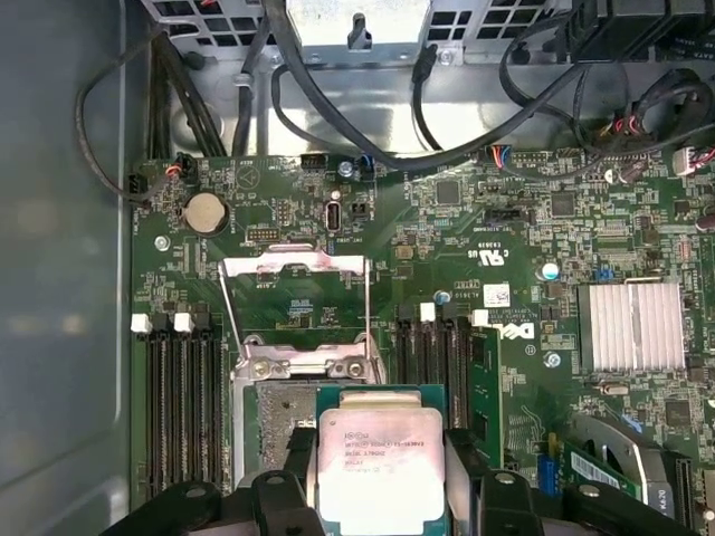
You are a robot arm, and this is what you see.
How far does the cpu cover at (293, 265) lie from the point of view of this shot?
22.2 centimetres.
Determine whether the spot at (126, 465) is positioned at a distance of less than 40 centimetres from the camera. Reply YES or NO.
YES.
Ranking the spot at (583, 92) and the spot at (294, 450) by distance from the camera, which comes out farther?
The spot at (583, 92).
